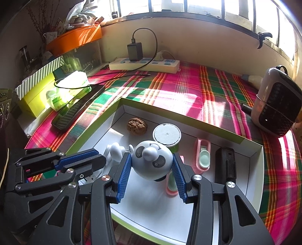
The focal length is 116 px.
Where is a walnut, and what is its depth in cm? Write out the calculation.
Position in the image: (137, 126)
Endpoints: (126, 125), (147, 126)
Span in the image = sqrt((147 - 126)^2 + (126 - 125)^2) = 21 px
Real span ≈ 3.0 cm
Distance = focal length * real span / span in the image = 116 * 3.0 / 21 = 16.6 cm
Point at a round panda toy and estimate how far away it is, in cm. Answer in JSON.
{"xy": [152, 162], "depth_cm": 10.6}
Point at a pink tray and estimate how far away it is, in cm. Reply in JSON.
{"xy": [203, 156], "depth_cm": 12.3}
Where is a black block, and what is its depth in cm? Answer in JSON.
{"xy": [225, 166], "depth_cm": 11.2}
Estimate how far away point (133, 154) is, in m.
0.119
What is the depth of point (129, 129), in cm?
16.4
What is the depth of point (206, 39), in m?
0.301
